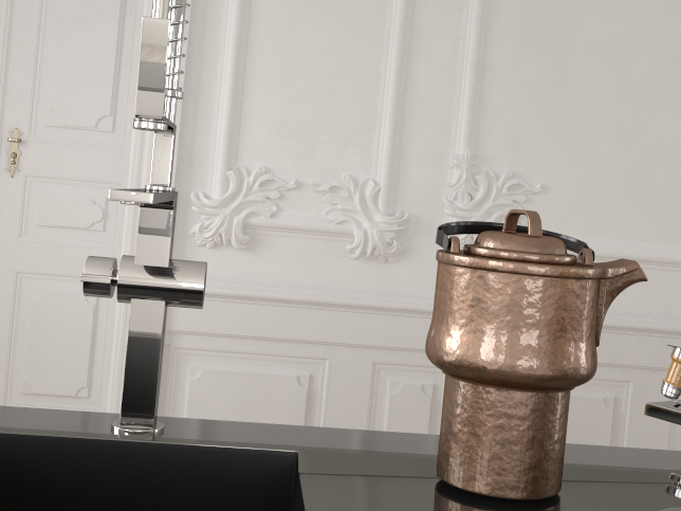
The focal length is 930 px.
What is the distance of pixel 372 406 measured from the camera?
3.49 m

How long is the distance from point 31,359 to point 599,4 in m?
2.67

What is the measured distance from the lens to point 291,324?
3416 millimetres

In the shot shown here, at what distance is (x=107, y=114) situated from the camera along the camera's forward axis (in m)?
3.86

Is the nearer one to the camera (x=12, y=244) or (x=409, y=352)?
(x=409, y=352)

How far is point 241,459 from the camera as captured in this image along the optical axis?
999 mm

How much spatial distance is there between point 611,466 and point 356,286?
239cm

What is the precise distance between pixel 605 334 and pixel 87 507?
9.33ft

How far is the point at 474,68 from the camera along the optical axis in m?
3.41

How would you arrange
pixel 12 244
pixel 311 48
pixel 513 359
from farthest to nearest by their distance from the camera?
pixel 12 244 → pixel 311 48 → pixel 513 359

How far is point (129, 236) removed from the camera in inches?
132

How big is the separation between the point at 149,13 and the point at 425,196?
1.20 metres

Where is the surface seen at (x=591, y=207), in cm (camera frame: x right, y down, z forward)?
(95, -18, 352)

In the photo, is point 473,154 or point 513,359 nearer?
point 513,359

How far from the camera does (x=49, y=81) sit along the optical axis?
3847 mm

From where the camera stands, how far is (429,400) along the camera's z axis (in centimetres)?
349

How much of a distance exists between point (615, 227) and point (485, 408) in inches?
110

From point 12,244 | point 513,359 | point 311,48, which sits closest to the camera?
point 513,359

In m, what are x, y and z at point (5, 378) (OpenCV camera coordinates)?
(-1.38, 0.50, 3.91)

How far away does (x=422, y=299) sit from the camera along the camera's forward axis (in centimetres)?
346

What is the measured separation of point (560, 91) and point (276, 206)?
3.78 ft

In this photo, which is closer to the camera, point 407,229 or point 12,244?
point 407,229

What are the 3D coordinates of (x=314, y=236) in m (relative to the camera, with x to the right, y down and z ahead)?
(-0.09, -0.07, 3.42)
